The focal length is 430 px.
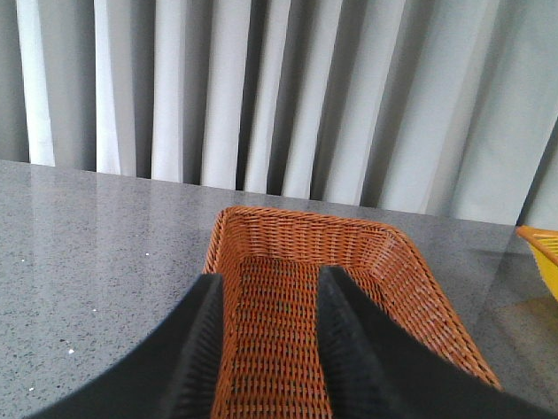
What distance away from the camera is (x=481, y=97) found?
0.73 metres

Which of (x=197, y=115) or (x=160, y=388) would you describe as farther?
(x=197, y=115)

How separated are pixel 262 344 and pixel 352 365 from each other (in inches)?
13.68

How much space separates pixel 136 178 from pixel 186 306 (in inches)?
27.10

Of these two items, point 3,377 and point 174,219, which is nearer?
point 3,377

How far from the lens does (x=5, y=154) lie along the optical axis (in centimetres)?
75.6

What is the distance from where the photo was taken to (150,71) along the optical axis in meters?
0.71

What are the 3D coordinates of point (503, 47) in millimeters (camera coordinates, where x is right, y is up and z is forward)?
(360, 260, 691)

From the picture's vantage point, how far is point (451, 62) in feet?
2.23

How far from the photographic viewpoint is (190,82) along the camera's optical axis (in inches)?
27.66

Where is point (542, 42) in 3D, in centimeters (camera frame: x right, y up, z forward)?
(41.0, 26.0, 66.9)

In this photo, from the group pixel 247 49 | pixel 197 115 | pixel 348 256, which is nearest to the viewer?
pixel 348 256

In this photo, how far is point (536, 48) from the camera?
26.49 inches

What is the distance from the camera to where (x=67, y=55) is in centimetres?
67.9

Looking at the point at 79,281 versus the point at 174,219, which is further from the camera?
the point at 174,219

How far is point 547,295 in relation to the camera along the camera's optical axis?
23.64 inches

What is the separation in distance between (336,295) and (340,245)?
470 millimetres

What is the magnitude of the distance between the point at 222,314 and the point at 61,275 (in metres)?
0.44

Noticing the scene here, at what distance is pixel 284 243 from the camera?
1.835 feet

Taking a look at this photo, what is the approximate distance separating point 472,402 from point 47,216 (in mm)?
627

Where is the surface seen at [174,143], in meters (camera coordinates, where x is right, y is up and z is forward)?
(-0.177, 0.111, 0.731)

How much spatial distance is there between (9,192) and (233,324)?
422 mm

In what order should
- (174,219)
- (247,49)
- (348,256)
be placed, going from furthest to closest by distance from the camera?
1. (247,49)
2. (174,219)
3. (348,256)
